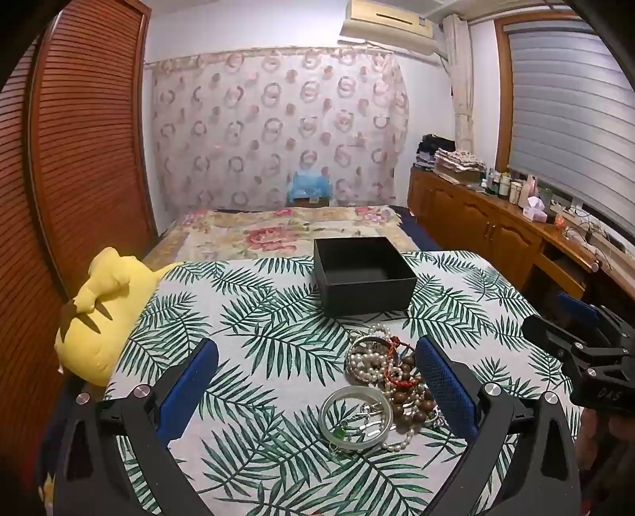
Relative to the camera, the leaf-print tablecloth at pixel (246, 325) sits at a depth of 0.31 meters.
The cluttered wooden sideboard at pixel (496, 214) lies at roughly 1.19 meters from the camera.
In this photo, of the point at (290, 184) and the floral cover at pixel (293, 230), the one closer to the camera is the floral cover at pixel (293, 230).
The point at (364, 154) sits 2.00 meters from the camera.
The distance from the camera to the point at (332, 265) is 0.42 meters.
Of the point at (405, 289) and the point at (213, 128), the one sitting further away is the point at (213, 128).
The distance between the lens and the point at (407, 357) is 0.26 meters.
